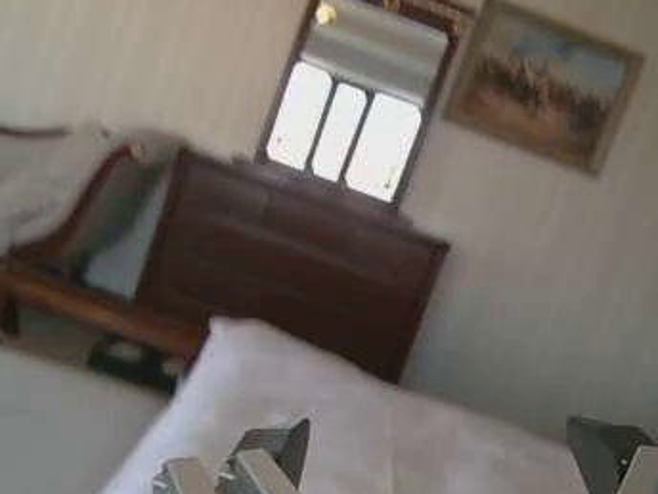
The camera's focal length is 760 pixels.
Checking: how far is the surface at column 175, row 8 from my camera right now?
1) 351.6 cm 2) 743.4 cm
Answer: 1) 351.6 cm
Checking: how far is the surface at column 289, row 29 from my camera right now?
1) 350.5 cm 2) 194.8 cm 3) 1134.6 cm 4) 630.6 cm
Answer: 1) 350.5 cm
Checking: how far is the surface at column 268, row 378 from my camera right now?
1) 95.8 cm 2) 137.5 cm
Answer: 2) 137.5 cm
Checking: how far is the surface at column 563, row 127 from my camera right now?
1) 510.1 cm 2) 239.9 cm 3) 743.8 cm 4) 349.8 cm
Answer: 4) 349.8 cm
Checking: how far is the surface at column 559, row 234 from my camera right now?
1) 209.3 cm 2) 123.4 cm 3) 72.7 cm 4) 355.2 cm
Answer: 4) 355.2 cm
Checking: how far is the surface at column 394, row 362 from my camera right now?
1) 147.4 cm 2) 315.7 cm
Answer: 2) 315.7 cm
